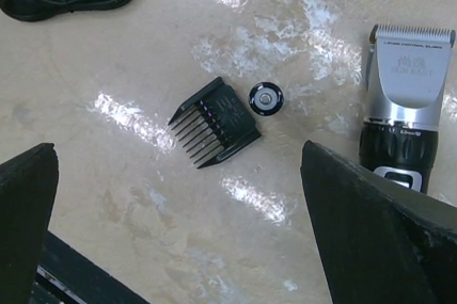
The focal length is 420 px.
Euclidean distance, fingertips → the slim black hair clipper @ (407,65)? 6.2in
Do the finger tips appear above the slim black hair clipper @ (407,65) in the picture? no
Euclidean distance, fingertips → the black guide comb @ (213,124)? 5.5in
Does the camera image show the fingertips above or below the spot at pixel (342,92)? below
